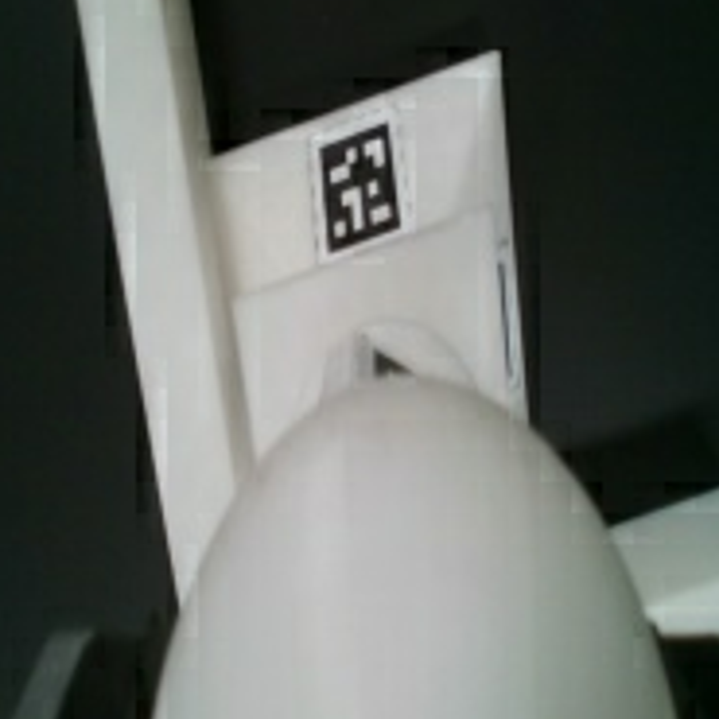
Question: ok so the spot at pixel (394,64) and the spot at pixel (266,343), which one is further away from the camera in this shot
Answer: The spot at pixel (394,64)

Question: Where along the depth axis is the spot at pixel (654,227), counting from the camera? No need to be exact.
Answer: About 19 cm

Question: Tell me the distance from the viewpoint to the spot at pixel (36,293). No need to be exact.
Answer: About 19 cm

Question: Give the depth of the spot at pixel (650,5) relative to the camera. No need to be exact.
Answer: About 18 cm

